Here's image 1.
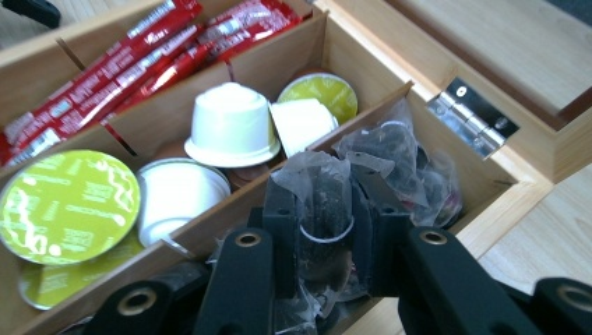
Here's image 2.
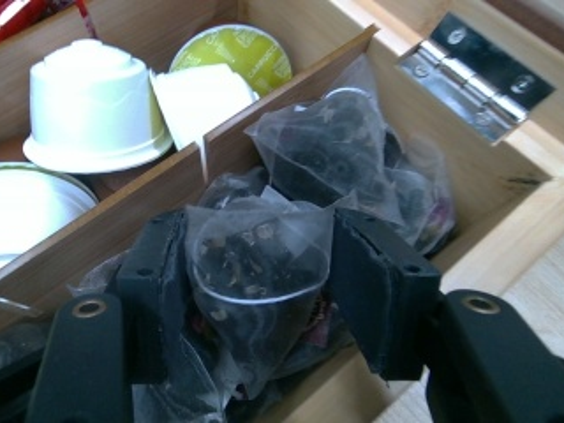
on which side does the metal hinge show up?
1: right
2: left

1

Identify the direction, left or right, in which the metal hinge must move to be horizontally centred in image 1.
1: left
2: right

1

